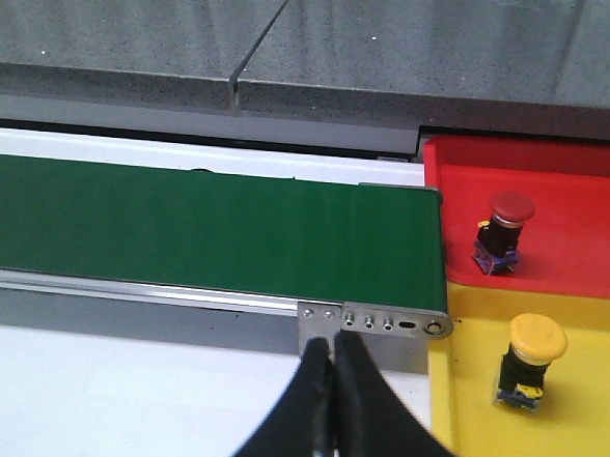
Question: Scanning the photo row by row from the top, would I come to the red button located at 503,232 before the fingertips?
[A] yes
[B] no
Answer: [A]

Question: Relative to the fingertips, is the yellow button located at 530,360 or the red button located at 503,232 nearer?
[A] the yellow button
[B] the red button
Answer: [A]

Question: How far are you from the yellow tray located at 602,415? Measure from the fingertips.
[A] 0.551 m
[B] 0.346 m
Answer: [B]

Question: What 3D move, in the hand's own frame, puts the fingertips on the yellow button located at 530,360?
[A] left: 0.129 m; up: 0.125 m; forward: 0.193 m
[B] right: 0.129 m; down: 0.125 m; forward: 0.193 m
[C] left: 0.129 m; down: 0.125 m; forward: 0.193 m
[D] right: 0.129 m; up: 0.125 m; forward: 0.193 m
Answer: [B]

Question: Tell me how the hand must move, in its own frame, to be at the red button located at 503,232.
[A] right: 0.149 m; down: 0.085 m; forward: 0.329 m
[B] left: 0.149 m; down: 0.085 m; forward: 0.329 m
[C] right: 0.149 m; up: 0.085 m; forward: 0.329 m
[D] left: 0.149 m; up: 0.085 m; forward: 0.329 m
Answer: [A]

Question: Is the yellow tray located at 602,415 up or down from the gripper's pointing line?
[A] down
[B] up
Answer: [A]

